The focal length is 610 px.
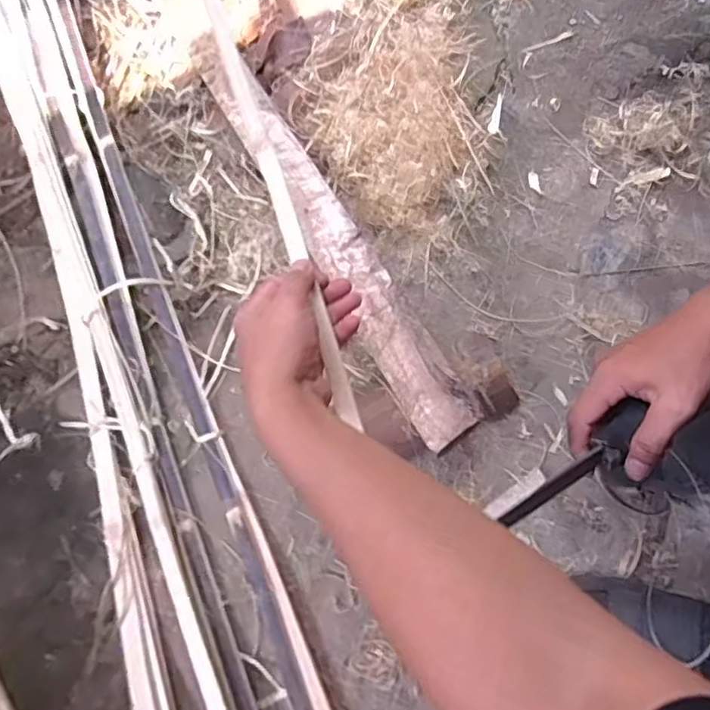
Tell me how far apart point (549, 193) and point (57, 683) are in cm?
70.1

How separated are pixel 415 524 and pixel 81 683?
1.656 feet

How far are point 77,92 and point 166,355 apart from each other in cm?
38.4

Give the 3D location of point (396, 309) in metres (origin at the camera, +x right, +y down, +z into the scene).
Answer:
(0.044, -0.049, 0.600)

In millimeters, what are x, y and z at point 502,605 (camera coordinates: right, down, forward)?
(75, 118, 315)

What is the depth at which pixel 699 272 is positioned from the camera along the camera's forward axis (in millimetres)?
613

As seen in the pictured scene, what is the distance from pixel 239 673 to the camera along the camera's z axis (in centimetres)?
67.5

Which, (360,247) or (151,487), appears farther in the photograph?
(151,487)

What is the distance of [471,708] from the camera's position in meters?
0.29

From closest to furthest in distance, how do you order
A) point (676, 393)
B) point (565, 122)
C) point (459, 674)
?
1. point (459, 674)
2. point (676, 393)
3. point (565, 122)

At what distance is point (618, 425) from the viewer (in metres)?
0.46

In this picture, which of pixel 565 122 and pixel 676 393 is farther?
pixel 565 122

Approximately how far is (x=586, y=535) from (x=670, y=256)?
12.04 inches

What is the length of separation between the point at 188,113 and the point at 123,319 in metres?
0.28

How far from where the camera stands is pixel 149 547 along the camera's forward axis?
0.70 metres

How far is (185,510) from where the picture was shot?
0.70m

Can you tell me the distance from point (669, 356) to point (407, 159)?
1.229ft

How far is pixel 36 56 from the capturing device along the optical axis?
849mm

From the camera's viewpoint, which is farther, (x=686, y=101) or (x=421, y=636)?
(x=686, y=101)

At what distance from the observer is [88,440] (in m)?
0.75

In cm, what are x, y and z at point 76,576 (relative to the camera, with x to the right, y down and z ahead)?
(-26.6, 20.7, 73.4)

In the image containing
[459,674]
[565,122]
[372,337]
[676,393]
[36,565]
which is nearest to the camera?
[459,674]

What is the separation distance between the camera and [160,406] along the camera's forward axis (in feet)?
2.39
